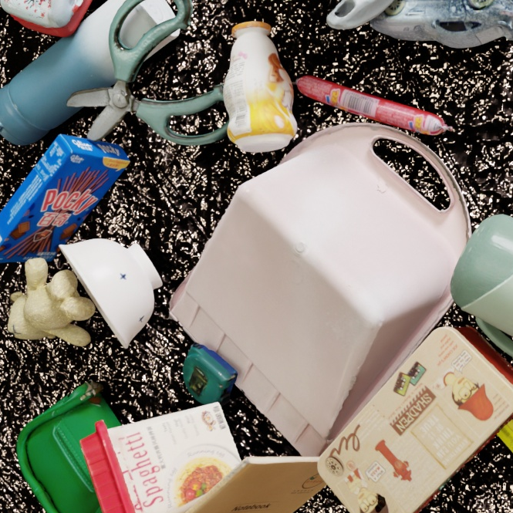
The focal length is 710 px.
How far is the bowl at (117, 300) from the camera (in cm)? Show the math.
Opposite edges: (62, 244), (126, 347)
Physical span ≈ 12.0 cm
Span in pixels = √((126 - 62)² + (347 - 244)²) = 121 px
Depth = focal length · physical span / span in pixels = 710 · 12.0 / 121 = 70.4 cm
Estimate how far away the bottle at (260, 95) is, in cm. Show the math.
Opposite edges: (250, 21), (264, 152)
Physical span ≈ 11.8 cm
Span in pixels = √((264 - 250)² + (152 - 21)²) = 132 px
Depth = focal length · physical span / span in pixels = 710 · 11.8 / 132 = 63.5 cm
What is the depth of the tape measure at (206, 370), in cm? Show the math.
Opposite edges: (203, 345), (203, 404)
Physical span ≈ 5.7 cm
Span in pixels = 404 - 345 = 59 px
Depth = focal length · physical span / span in pixels = 710 · 5.7 / 59 = 68.6 cm
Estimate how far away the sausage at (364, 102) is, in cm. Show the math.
Opposite edges: (296, 82), (448, 130)
Physical span ≈ 13.9 cm
Span in pixels = √((448 - 296)² + (130 - 82)²) = 159 px
Depth = focal length · physical span / span in pixels = 710 · 13.9 / 159 = 62.1 cm
